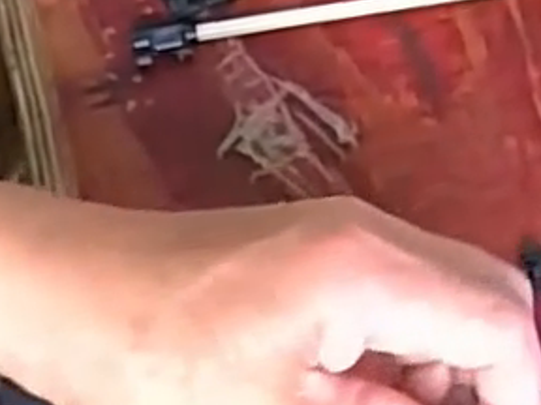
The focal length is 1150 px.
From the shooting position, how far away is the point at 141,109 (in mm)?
414

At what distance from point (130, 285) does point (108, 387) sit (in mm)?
25

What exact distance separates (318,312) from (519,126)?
0.606 ft

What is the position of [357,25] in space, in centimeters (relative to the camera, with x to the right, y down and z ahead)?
(3.2, -6.5, 42.6)

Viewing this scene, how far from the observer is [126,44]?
1.371 feet

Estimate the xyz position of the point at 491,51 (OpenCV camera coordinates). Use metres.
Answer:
(0.081, -0.056, 0.428)

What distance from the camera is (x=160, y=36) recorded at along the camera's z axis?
1.358 ft

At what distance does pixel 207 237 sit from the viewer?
0.28m

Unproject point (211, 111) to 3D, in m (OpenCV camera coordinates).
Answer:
(-0.021, -0.033, 0.414)

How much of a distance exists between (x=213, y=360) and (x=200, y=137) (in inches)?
6.41

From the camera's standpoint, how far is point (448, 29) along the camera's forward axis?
0.43 m

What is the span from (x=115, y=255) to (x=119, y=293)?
0.01 meters

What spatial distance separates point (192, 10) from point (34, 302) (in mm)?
178

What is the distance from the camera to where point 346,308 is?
10.32 inches

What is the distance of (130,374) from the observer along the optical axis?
0.27m

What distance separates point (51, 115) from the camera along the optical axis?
0.41 metres

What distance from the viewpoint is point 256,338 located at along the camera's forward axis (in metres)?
0.26
